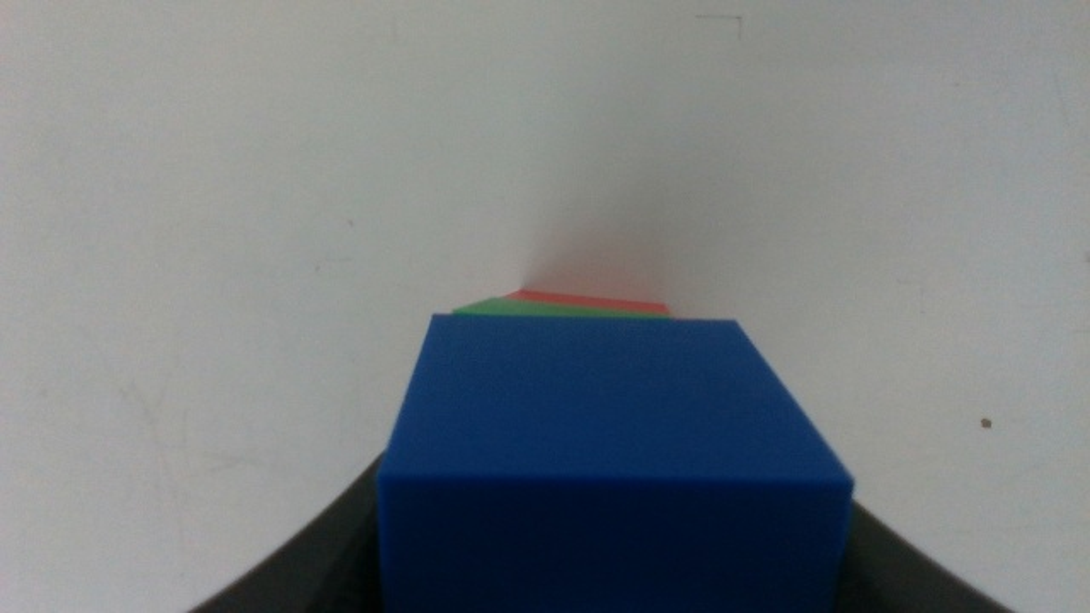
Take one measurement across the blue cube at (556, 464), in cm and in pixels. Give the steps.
True span ≈ 5.9 cm
Endpoints: (382, 464), (840, 464)
Span in pixels = 840 − 382 = 458 px
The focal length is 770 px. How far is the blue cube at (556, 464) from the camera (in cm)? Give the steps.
Distance = focal length × true span ÷ span in pixels = 770 × 5.9 ÷ 458 = 9.9 cm
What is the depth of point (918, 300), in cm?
25.0
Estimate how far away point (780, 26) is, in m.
0.25
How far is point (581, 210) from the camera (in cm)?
25.5
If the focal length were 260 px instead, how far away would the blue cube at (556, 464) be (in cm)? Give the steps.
Distance = focal length × true span ÷ span in pixels = 260 × 5.9 ÷ 458 = 3.3 cm
